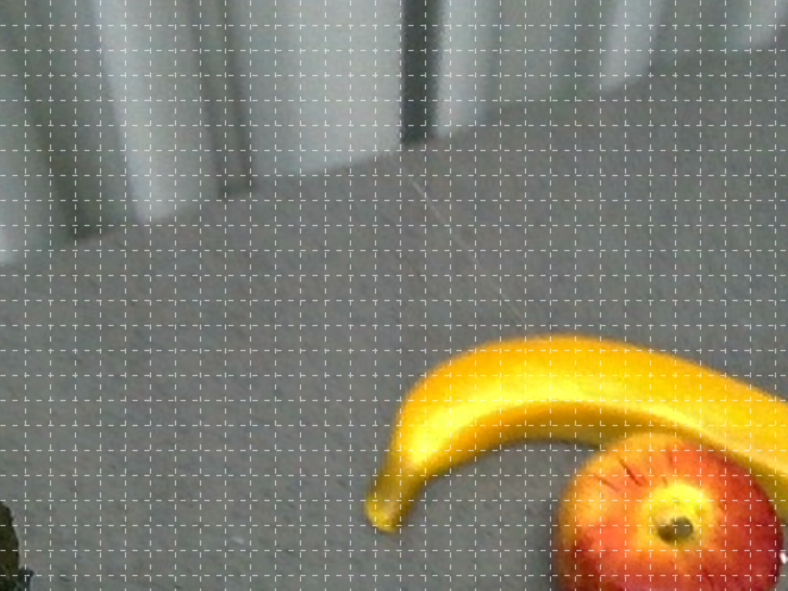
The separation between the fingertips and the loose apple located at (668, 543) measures 210 millimetres.
